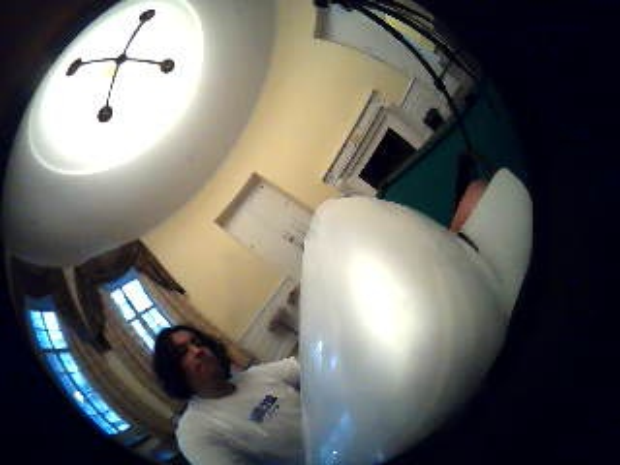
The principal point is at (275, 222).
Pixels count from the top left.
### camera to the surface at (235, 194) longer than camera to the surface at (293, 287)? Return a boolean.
true

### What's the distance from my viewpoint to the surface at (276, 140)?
roughly 2.97 m

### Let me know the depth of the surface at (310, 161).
roughly 2.91 m

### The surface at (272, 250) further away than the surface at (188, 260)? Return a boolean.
true

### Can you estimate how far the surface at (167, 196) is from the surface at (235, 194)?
roughly 1.50 m

